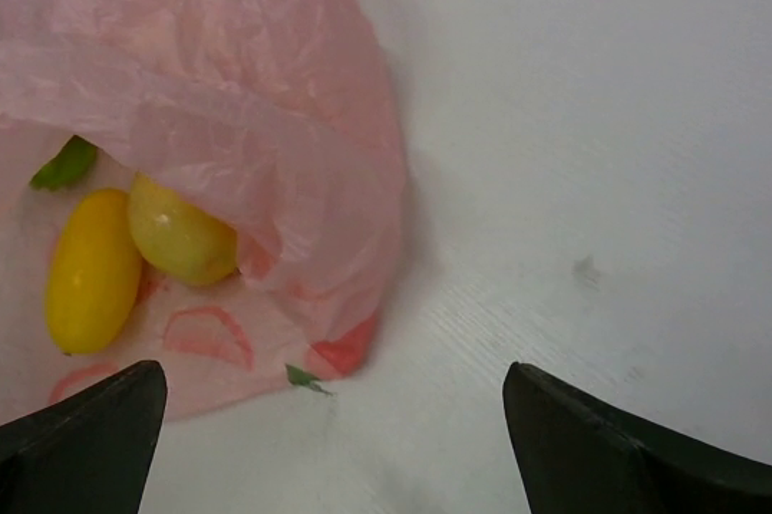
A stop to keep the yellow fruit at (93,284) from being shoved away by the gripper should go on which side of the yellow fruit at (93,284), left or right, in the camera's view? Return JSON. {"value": "left"}
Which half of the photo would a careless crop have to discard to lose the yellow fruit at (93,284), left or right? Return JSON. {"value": "left"}
